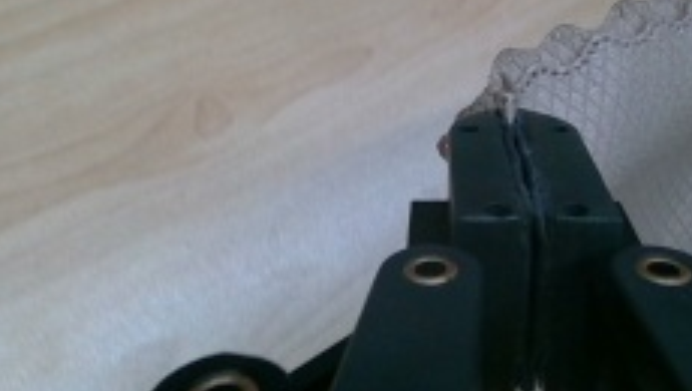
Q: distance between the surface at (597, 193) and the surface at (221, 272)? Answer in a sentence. The actual distance between the surface at (597, 193) and the surface at (221, 272) is close to 13.0 cm.
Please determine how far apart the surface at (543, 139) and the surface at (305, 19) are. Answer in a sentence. The vector from the surface at (543, 139) to the surface at (305, 19) has a length of 15.5 cm.
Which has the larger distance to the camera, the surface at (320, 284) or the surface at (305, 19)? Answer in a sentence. Between the surface at (320, 284) and the surface at (305, 19), the object deeper in the scene is the surface at (305, 19).
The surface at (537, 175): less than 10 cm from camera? yes
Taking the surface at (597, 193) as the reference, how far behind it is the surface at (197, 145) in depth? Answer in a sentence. In this image, the surface at (197, 145) is behind the surface at (597, 193) by roughly 12.8 cm.
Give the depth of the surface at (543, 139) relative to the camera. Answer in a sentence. Along the camera's viewing axis, the surface at (543, 139) is 9.1 cm out.
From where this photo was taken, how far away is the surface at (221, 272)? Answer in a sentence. The distance from the camera to the surface at (221, 272) comes out to 18.8 cm.
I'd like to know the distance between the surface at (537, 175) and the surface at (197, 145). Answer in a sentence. The actual distance between the surface at (537, 175) and the surface at (197, 145) is close to 14.1 cm.
